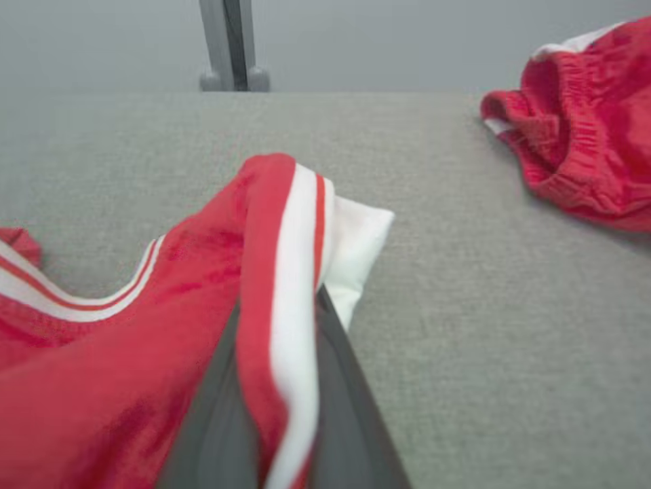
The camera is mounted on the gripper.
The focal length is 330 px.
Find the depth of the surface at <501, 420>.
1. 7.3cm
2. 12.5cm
2.
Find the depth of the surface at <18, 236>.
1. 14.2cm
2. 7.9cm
1.
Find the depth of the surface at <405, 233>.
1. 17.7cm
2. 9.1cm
1.
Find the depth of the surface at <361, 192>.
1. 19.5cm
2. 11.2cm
1.
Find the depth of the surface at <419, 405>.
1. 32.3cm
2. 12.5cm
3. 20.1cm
2.
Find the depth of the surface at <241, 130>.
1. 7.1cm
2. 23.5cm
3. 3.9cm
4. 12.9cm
2.
